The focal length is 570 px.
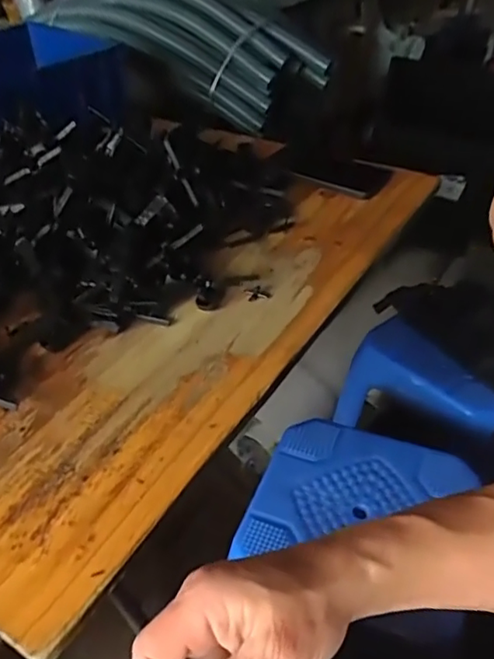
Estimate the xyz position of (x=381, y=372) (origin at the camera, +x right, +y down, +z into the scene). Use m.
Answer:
(0.236, 0.077, 1.006)

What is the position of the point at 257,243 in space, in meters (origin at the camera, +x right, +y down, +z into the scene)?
(0.012, -0.100, 0.678)

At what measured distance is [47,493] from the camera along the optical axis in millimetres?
418

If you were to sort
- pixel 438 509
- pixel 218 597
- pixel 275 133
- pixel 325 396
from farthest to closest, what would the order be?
pixel 275 133 > pixel 325 396 > pixel 438 509 > pixel 218 597

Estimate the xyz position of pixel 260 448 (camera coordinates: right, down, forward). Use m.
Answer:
(0.031, 0.272, 1.289)

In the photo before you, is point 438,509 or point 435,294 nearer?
point 438,509

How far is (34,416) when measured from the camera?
0.477 metres

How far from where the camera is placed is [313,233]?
27.37 inches

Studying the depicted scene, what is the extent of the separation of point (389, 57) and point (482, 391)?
1.263m

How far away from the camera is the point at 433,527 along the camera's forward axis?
31.1 cm

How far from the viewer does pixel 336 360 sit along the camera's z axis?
1.412 meters

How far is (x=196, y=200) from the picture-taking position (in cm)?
69.8

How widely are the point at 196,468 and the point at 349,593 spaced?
0.600 ft

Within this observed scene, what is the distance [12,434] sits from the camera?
0.462 meters

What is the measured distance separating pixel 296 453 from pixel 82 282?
378 mm

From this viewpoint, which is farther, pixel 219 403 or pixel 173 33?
pixel 173 33

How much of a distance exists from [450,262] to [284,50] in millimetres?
834

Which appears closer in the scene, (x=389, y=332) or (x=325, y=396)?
(x=389, y=332)

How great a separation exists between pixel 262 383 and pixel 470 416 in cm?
52.9

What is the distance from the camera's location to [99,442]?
456 millimetres

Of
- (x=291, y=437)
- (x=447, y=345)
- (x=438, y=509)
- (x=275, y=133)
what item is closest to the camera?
(x=438, y=509)

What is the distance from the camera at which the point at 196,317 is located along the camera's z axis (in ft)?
1.908

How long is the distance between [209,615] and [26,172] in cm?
56.4
